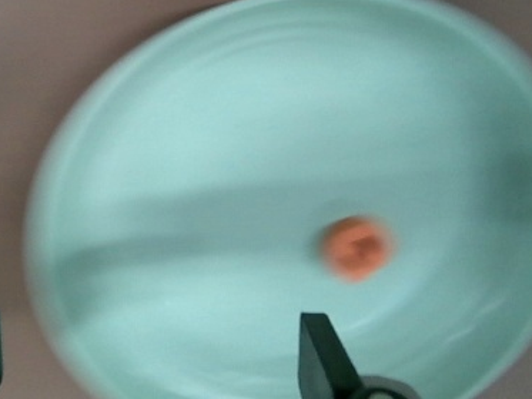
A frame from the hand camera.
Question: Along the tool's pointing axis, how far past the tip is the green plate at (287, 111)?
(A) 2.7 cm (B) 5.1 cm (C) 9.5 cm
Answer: (B) 5.1 cm

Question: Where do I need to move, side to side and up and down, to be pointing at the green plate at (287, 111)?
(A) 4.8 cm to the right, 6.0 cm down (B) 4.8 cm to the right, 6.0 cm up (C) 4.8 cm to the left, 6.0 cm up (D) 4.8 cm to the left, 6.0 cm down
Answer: (B) 4.8 cm to the right, 6.0 cm up

